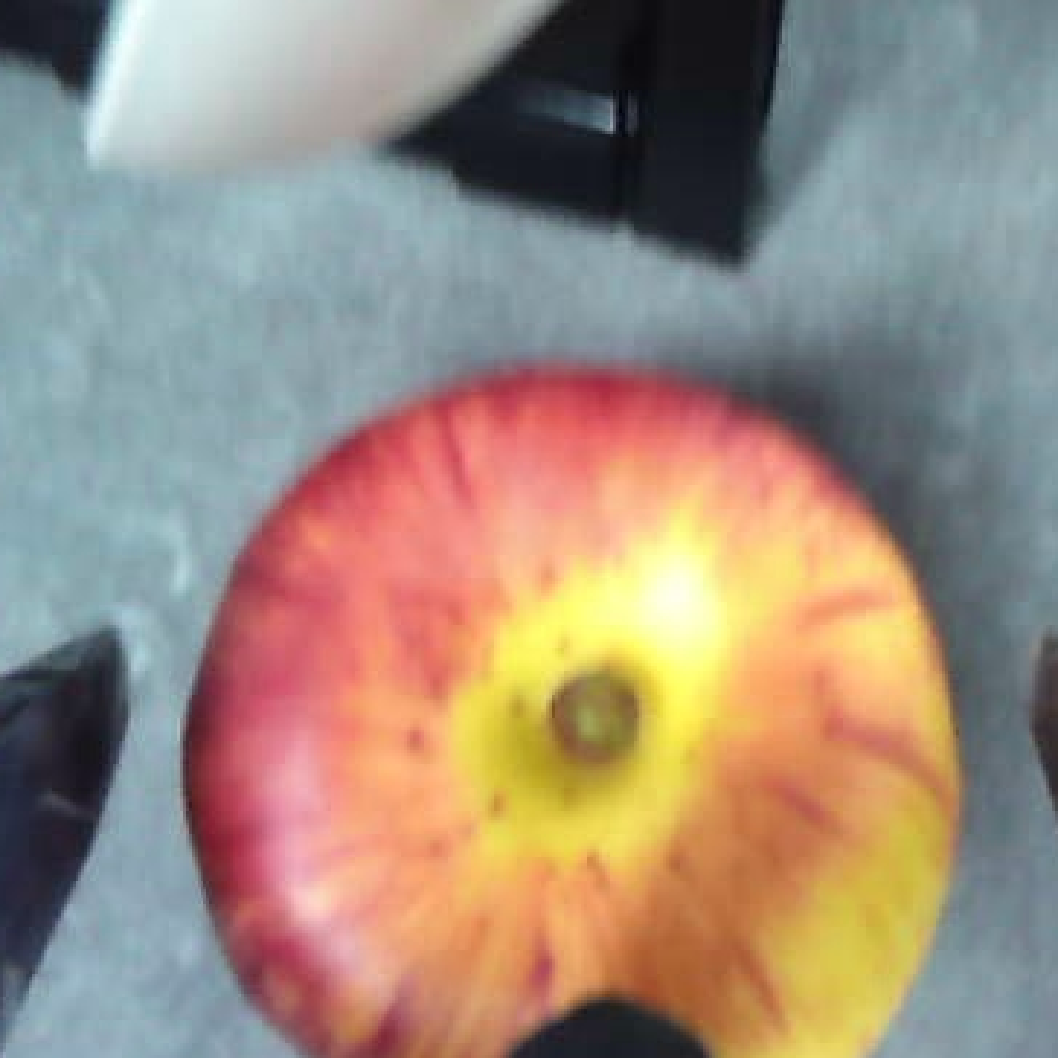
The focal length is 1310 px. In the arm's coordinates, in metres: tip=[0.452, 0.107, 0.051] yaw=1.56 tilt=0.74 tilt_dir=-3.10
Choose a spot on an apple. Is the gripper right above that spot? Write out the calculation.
Apple: at (574, 736)
Where the gripper would land: (585, 664)
Gap right in the picture ≈ 0.000 m
Gap up in the picture ≈ -0.011 m
Picture right, in the arm's axes = (cos(yaw), sin(yaw)) = (cos(1.56), sin(1.56)) = (0.011, 1.000)
Picture up, in the arm's axes = (-sin(yaw), cos(yaw)) = (-1.000, 0.011)
Move = gap right × picture right + gap up × picture up = 0.000 × (0.011, 1.000) + (-0.011) × (-1.000, 0.011) = (0.011, 0.000) m
Goal = tip + move = (0.452, 0.107) + (0.011, 0.000) = (0.463, 0.107) m
Length of the move = √(0.011² + 0.000²) = 0.011 m
Lined up (within 0.02 m)? 0.011 < 0.02, so yes
